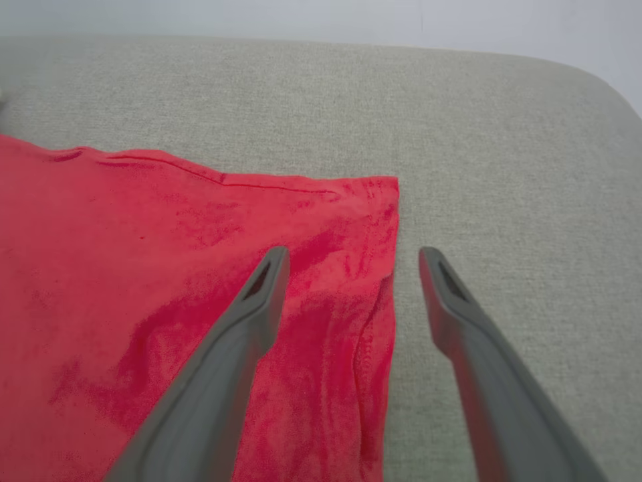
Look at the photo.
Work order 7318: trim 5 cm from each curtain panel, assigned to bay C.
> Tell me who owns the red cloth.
I can't tell from the photo who owns the red cloth.
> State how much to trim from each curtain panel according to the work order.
5 cm
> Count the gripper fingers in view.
Two fingers
> Find the distance between point (13, 294) and the camera. Report lengths in metres. Roughly is fine.
approx. 0.17m
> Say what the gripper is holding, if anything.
The gripper isn't holding anything; its jaws are open.
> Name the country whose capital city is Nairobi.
Nairobi is the capital of Kenya.
> Measure how far point (28, 126) and point (160, 294) are from each other. Report lengths in metres. Roughly is fine.
approx. 0.19m
> Between the hem at (385, 281) and point (374, 377), which is at greater depth?
the hem at (385, 281)
> Estimate the real-world distance between point (13, 294) and the hem at (385, 281). Report lengths in metres. Roughly is fine.
approx. 0.19m
